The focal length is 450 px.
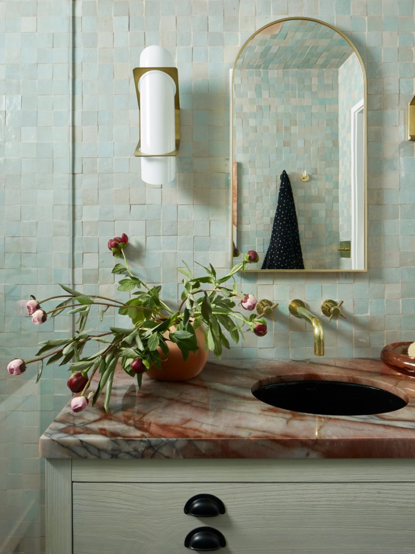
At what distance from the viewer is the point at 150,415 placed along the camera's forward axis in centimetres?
89

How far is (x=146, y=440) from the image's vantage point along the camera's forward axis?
2.58 ft

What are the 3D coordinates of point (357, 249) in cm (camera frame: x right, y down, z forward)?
(45, -8, 134)

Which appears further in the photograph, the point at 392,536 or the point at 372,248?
the point at 372,248

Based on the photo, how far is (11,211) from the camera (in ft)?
3.08

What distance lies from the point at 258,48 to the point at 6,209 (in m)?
0.88

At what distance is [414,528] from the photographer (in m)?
0.80

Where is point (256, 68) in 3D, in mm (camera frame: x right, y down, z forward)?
(145, -621, 1328)

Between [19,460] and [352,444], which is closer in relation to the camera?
[352,444]

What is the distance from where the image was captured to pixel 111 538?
2.63ft

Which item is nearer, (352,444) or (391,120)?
(352,444)

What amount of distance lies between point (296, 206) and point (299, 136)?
0.69 feet

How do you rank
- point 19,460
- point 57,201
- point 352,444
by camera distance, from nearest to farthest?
point 352,444 → point 19,460 → point 57,201

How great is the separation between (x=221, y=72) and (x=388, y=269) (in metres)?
0.78

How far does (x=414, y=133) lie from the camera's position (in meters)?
1.33

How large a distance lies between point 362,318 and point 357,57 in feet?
2.56

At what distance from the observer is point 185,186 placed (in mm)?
1354

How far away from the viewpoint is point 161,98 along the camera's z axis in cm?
117

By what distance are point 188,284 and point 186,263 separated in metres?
0.24

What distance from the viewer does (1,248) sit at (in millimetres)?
894

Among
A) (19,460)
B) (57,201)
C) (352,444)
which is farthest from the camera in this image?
(57,201)

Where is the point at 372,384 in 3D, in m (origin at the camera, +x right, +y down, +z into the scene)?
(0.42, 0.27, 1.13)

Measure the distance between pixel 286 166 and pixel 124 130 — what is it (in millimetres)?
499
